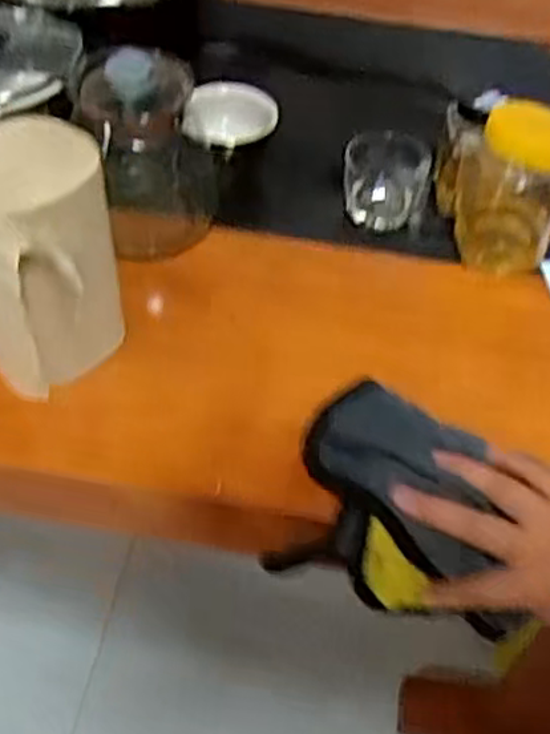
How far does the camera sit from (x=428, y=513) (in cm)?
52.1

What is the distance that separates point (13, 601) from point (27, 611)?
2.5 cm

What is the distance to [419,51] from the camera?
91.2 centimetres

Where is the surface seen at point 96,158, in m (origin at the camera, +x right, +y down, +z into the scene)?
(-0.108, -0.124, 0.523)

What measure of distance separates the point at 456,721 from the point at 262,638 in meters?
0.306

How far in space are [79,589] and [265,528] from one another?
79.5 centimetres

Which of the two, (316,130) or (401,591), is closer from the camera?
(401,591)

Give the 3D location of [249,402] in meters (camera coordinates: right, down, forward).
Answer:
(-0.018, 0.025, 0.596)

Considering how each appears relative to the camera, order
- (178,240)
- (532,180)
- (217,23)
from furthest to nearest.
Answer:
1. (217,23)
2. (178,240)
3. (532,180)

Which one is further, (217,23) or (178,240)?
(217,23)

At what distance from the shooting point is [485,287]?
674 mm

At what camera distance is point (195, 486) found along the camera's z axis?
56.4cm

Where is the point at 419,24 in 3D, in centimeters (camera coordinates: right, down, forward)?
(15.2, -35.9, 93.3)

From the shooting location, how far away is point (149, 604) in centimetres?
124.8

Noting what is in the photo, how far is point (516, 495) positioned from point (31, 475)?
12.05 inches

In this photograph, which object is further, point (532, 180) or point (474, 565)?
point (532, 180)

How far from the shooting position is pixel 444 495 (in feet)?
1.727

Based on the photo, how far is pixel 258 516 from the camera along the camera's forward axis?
0.545 metres

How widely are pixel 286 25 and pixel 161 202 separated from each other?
322 millimetres

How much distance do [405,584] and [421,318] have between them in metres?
0.219

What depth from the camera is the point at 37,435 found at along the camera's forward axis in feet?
1.869

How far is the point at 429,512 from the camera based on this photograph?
1.709 ft

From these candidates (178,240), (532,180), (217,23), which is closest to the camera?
(532,180)
